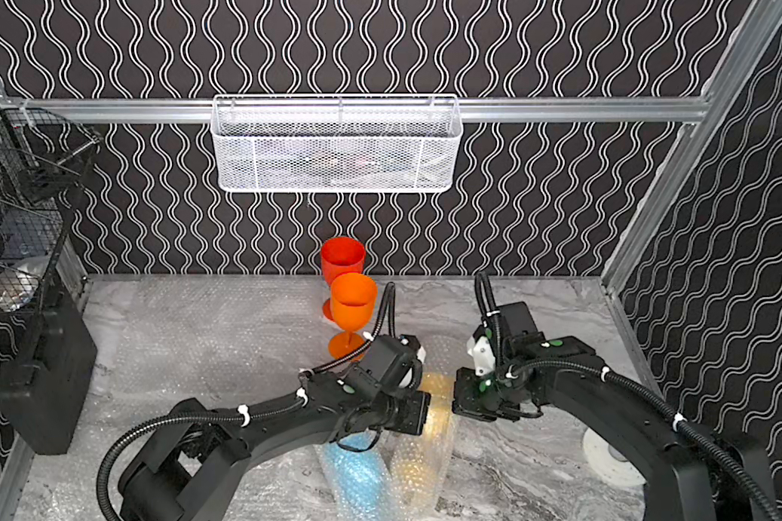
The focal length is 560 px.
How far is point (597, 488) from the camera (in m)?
0.932
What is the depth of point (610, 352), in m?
1.093
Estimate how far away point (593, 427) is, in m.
0.599
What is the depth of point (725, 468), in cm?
44.6
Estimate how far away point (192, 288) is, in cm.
120.8
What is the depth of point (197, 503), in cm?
50.9
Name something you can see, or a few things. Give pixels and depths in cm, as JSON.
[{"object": "red plastic wine glass", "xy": [344, 254], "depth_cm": 108.4}, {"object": "white wire mesh basket", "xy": [311, 137], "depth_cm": 61.0}, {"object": "black speaker box", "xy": [42, 393], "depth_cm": 83.0}]
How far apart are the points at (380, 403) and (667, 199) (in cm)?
74.1
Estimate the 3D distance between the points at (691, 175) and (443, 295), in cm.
49.2
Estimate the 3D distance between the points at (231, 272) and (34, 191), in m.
0.438
